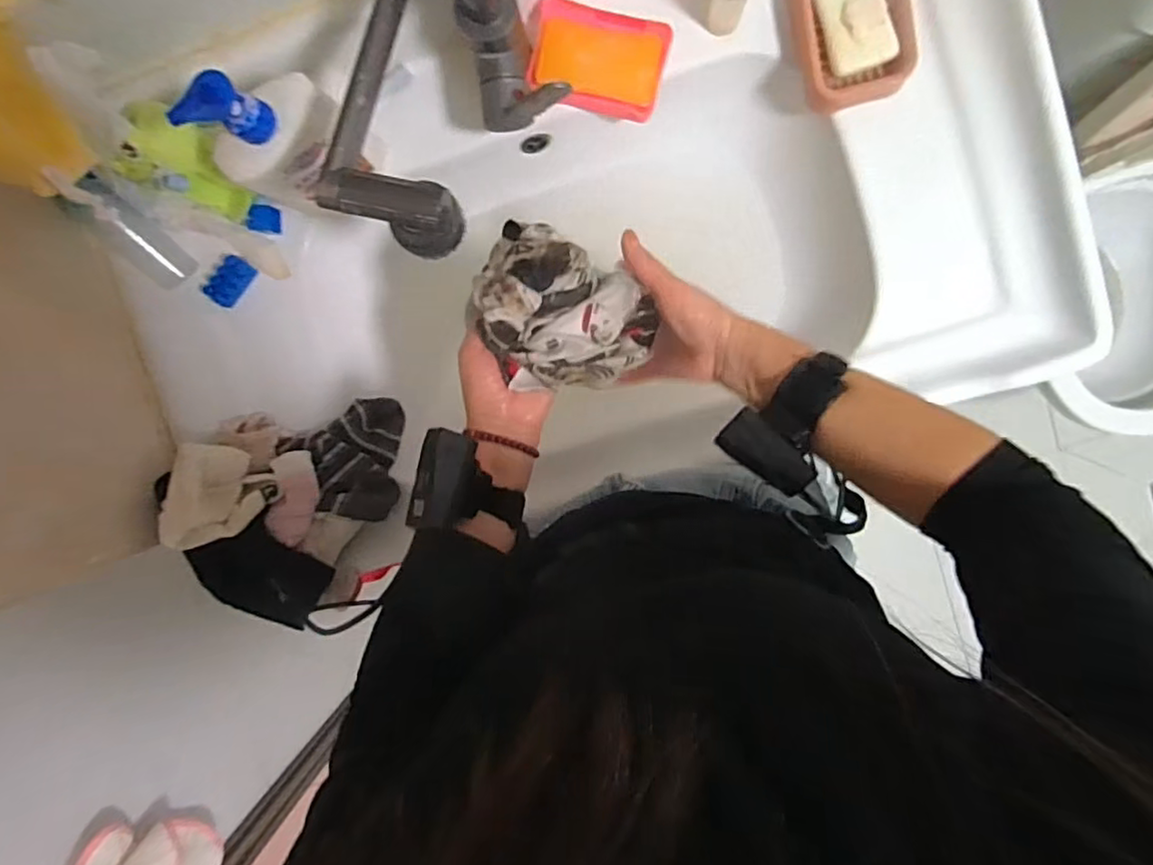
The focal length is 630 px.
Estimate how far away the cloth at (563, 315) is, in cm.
48.0
